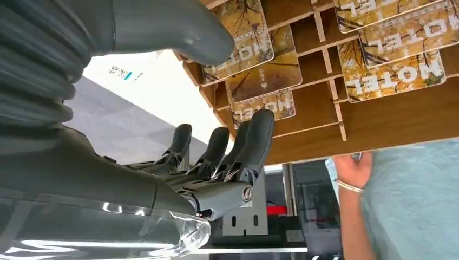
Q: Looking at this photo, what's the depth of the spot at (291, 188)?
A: approx. 56.6 in
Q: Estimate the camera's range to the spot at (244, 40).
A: approx. 6.5 in
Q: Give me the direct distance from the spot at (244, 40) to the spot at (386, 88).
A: approx. 4.1 in
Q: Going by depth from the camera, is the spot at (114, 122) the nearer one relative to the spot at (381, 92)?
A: no
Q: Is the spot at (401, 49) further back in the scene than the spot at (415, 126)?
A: no
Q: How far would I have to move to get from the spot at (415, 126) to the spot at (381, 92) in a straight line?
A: approx. 3.2 in
